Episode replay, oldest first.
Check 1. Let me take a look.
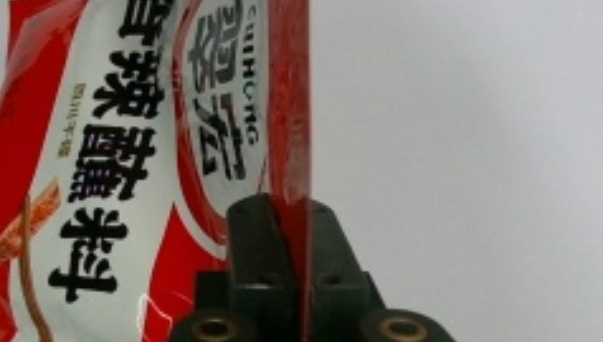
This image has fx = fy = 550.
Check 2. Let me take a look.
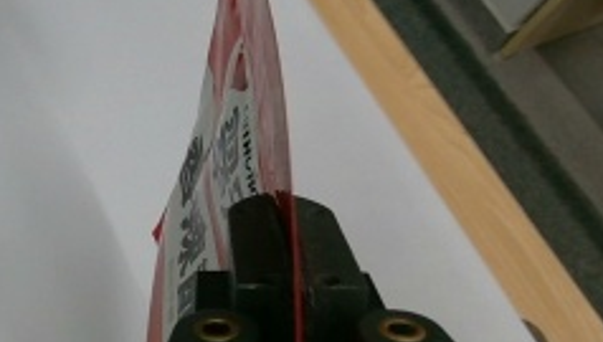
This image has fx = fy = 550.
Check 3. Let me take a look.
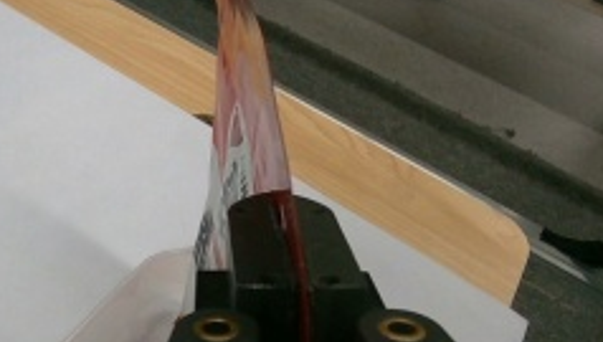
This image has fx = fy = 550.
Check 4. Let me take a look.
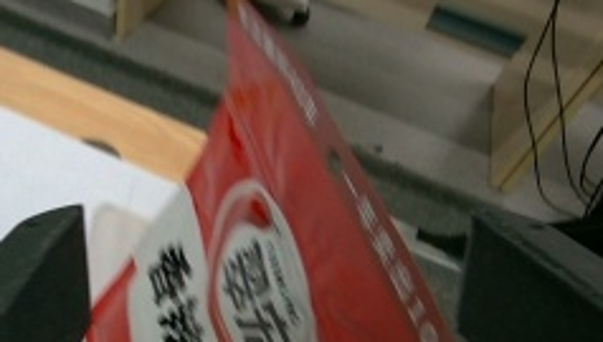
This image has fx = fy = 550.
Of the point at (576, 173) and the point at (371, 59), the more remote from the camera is the point at (371, 59).
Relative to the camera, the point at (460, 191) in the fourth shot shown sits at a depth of 1494 mm.
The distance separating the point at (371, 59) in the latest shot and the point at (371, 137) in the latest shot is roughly 402 mm.
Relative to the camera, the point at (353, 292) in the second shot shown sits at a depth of 80 mm.
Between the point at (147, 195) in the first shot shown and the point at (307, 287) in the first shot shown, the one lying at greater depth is the point at (147, 195) in the first shot shown.
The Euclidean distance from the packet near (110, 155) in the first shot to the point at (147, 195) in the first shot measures 20 mm.
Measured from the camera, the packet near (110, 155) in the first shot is 166 mm away.
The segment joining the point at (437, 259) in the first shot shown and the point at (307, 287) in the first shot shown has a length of 180 mm.
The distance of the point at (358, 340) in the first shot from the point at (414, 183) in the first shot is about 193 mm.
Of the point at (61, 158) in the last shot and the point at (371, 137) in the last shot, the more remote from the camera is the point at (371, 137) in the last shot.
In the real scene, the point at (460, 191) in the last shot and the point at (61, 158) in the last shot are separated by 1248 mm, point to point.
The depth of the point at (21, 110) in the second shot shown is 367 mm.
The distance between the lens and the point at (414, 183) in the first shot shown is 261 mm.
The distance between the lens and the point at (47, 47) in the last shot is 1450 mm.
